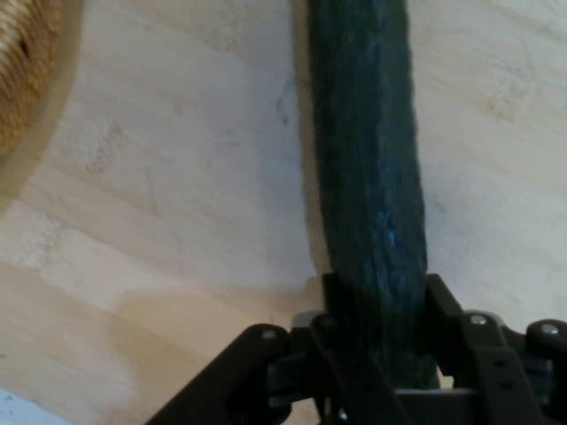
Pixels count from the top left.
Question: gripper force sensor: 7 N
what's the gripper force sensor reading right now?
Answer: 7 N

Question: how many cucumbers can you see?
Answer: just one

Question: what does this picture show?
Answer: a black gripper around one end of a dark green cucumber on a pale wooden surface, with part of a woven basket in the top left corner.

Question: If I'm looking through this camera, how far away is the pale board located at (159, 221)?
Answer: 213 mm

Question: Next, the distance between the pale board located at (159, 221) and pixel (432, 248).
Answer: 107 mm

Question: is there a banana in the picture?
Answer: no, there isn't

